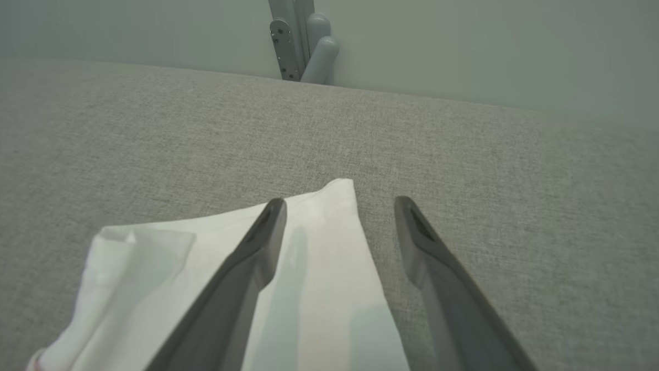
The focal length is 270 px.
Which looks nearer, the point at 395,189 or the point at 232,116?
the point at 395,189

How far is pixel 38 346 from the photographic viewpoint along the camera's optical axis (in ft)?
0.38

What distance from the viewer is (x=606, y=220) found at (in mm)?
147

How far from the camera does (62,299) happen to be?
12.6 centimetres

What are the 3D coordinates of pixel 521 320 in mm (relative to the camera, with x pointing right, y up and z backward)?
(87, -61, -121)

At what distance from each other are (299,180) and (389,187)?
0.173 feet

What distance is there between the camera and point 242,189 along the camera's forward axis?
158 millimetres

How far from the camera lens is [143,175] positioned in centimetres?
16.4

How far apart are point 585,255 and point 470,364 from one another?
132 mm

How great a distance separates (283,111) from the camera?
0.20m

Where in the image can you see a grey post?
(297,36)

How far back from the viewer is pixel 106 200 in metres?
0.15

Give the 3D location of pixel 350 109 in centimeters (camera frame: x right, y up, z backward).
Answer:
(1.6, 5.6, -20.0)

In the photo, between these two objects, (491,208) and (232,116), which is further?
(232,116)

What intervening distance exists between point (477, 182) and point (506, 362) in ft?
0.42

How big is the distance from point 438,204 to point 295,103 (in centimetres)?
12.3

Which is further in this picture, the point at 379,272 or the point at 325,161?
the point at 325,161

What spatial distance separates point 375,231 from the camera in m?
0.14
